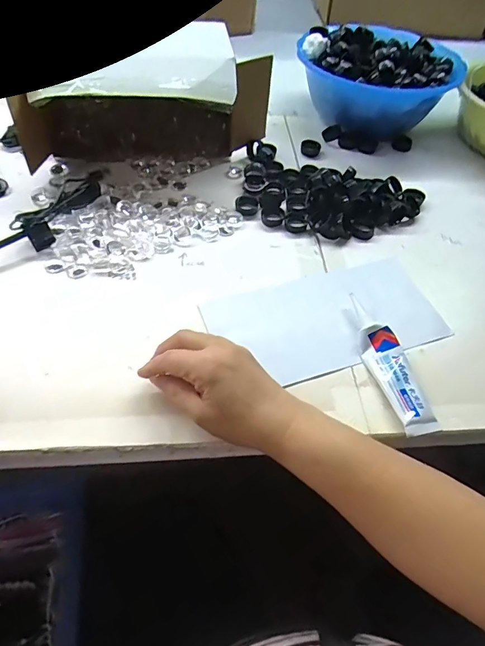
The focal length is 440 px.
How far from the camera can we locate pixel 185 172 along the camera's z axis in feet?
1.912

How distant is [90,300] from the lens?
44.5 centimetres

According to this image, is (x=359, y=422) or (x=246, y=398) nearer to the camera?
(x=246, y=398)

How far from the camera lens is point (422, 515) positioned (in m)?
0.294

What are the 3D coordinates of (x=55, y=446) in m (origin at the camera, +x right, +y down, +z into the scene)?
(-0.149, 0.099, 0.348)

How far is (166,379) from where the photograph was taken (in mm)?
357

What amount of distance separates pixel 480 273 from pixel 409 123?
26.7 cm

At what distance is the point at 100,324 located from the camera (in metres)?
0.426

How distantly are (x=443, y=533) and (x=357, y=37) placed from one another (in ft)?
2.248

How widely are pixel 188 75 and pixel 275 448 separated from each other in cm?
41.9

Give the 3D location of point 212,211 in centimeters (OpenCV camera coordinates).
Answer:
(-3.7, -13.4, 52.4)

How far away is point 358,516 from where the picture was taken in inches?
12.73

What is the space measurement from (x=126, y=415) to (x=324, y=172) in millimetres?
391

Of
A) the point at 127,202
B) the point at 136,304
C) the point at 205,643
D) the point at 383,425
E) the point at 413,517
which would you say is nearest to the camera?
the point at 413,517

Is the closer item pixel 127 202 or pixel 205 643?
pixel 127 202

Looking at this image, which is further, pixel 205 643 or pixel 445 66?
pixel 205 643

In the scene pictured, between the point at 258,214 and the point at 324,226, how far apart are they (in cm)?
8.2

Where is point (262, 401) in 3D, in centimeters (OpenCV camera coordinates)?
(1.5, 5.9, 32.7)

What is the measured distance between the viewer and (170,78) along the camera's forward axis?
489 mm

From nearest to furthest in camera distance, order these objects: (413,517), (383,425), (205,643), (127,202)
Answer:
(413,517)
(383,425)
(127,202)
(205,643)

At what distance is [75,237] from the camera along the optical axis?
1.597 ft

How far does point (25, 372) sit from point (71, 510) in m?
0.266

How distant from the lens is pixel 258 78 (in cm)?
56.0
